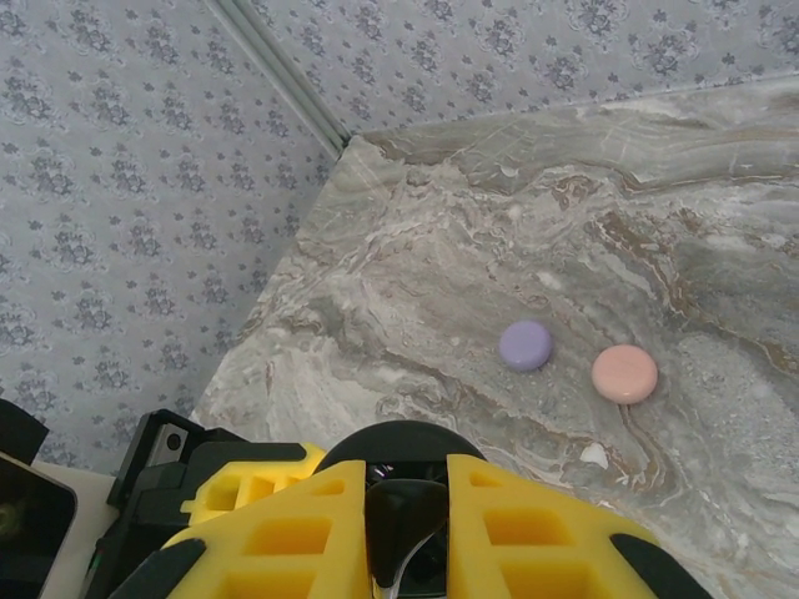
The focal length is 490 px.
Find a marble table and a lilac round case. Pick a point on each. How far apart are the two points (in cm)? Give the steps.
Marble table: at (501, 224), depth ≈ 56.6 cm
Lilac round case: at (524, 343), depth ≈ 45.0 cm
Gap across the image ≈ 12.8 cm
Depth gap = 56.6 - 45.0 = 11.6 cm
Straight-line distance = √(gap across the image² + depth gap²) = √(12.8² + 11.6²) = 17.3 cm
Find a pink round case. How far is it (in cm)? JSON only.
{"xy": [624, 374], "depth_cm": 38.9}
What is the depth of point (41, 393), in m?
0.581
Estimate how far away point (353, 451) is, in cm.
10.1
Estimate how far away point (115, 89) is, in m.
0.609
